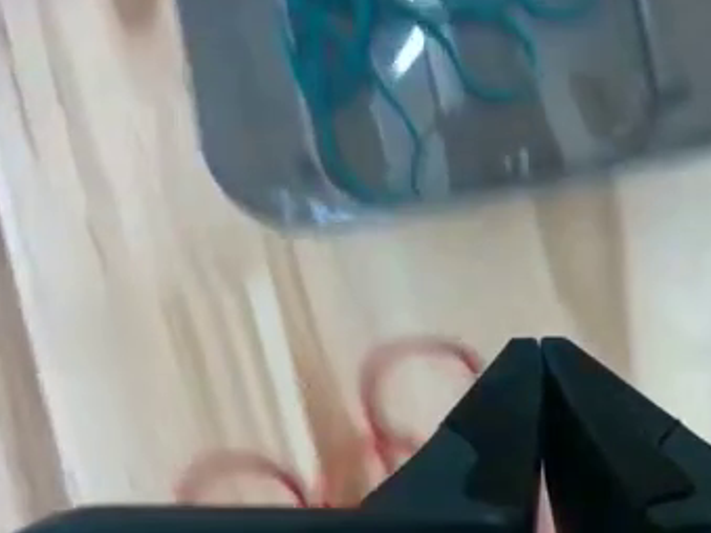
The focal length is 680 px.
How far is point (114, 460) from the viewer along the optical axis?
255 mm

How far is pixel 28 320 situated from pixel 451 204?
0.152 m

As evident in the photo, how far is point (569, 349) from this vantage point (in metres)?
0.096

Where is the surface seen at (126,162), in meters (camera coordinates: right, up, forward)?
(-0.077, 0.036, 0.252)

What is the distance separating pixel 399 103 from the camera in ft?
0.762

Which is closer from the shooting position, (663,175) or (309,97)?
(663,175)

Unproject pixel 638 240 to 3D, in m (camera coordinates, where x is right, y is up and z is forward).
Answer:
(0.097, 0.009, 0.220)

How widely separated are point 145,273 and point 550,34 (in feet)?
0.530

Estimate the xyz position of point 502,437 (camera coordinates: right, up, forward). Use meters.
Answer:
(0.015, -0.018, 0.069)

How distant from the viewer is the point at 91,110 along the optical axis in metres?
0.254

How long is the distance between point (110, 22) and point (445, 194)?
13.1 cm

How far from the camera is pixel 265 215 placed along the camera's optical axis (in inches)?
9.58

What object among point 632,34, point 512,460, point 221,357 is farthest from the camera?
point 221,357

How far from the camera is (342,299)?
23.9 cm

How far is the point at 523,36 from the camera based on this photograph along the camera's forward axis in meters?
0.223

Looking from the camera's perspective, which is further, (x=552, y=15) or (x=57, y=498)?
(x=57, y=498)

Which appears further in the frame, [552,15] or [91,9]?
[91,9]

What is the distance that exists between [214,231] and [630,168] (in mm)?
145

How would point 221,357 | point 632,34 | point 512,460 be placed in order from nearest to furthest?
1. point 512,460
2. point 632,34
3. point 221,357

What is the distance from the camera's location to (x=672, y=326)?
218 millimetres

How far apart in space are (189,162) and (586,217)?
138 millimetres

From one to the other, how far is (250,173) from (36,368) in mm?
101

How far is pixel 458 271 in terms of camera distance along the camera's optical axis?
0.231m
